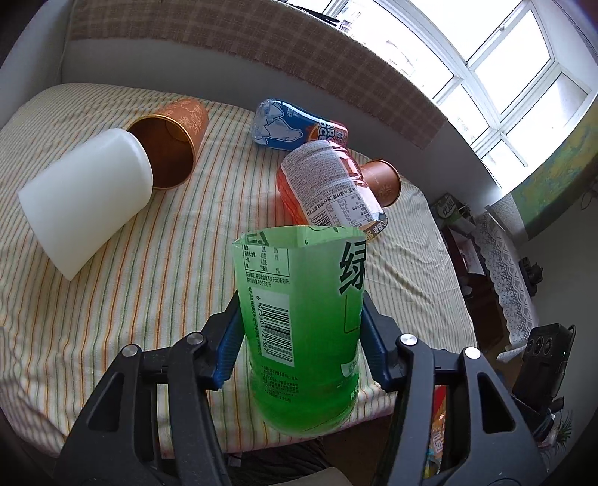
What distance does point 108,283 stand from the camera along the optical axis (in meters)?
0.12

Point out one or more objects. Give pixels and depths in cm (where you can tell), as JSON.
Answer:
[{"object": "striped tablecloth", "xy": [168, 284], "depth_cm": 14.4}, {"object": "large orange cup", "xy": [172, 146], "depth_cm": 19.6}, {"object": "small copper cup", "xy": [381, 181], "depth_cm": 26.8}, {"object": "green cup", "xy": [299, 284], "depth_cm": 7.7}, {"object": "white cup", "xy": [86, 202]}, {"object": "clear orange-pink cup", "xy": [329, 187]}]

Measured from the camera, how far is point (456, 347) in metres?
0.27

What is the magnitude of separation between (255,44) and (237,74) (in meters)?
0.07

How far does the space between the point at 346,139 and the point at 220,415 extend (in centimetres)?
33.2

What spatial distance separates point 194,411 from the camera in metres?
0.04

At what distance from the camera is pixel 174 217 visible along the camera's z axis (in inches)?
6.78

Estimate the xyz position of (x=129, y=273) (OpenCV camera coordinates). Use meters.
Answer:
(-0.122, 0.026, 0.130)

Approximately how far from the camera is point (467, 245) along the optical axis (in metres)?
0.78

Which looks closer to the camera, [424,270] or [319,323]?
[319,323]

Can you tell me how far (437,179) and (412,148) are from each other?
0.637ft

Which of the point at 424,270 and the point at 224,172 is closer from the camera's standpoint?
the point at 224,172

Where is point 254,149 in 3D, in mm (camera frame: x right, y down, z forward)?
(-57, -109, 271)

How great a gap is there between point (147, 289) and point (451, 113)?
181.5cm

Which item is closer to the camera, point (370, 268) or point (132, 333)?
point (132, 333)

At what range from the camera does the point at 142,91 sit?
23.1cm

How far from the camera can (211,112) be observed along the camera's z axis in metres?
0.27

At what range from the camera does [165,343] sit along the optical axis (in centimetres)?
12.1
